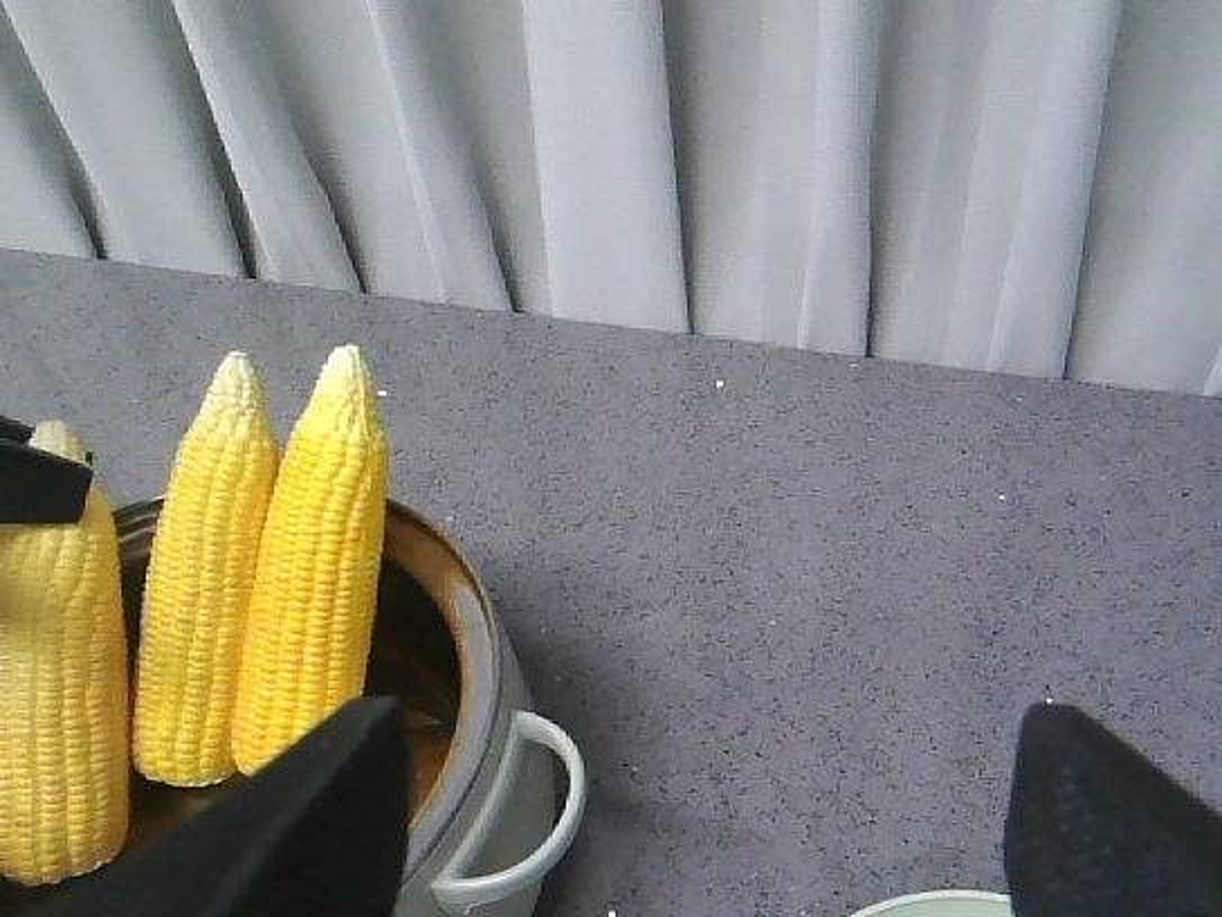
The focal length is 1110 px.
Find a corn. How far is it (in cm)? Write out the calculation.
Pixel: (61, 616)
Edges: (64, 524), (64, 877)
Size in the image = 877 - 524 = 353 px
Physical size ≈ 12.7 cm
Depth = focal length · physical size / size in the image = 1110 · 12.7 / 353 = 39.9 cm
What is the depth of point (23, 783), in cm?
38.5
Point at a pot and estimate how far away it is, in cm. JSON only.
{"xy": [486, 832], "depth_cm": 38.4}
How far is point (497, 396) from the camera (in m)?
0.717
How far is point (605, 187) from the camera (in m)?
0.682
